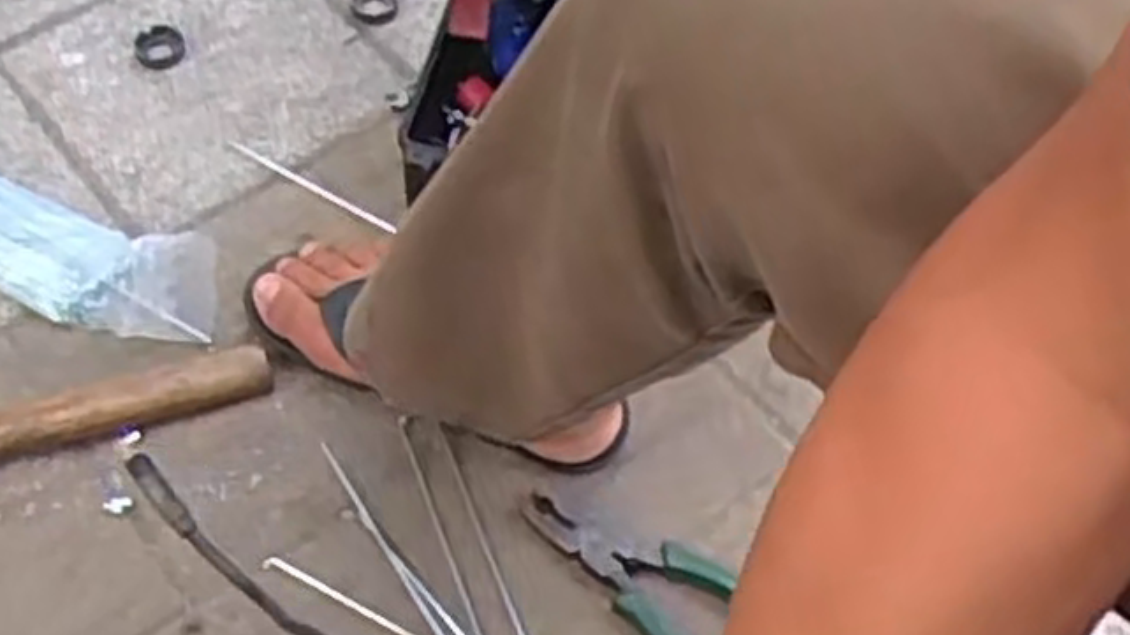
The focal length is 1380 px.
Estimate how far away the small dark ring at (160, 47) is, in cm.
107.2
